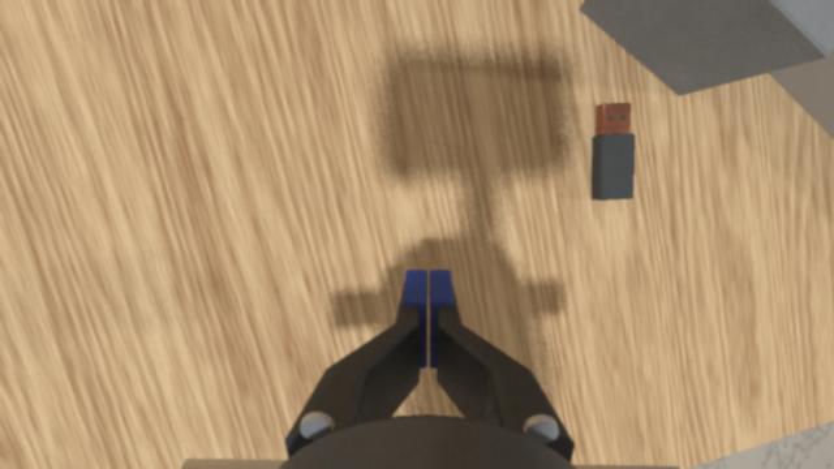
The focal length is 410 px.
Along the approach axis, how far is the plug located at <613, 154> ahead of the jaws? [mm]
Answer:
I'd say 53 millimeters.
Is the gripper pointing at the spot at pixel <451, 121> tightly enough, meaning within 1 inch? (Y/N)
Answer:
N
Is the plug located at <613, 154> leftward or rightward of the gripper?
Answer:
Right, that's it.
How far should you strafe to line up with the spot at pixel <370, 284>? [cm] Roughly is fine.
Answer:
About 2 centimeters to the left, I think.
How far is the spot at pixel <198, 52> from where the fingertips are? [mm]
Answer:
The fingertips are 118 millimeters from the spot at pixel <198, 52>.
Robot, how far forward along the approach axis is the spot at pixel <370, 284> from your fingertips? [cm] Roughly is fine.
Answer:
I'd say 3 centimeters.
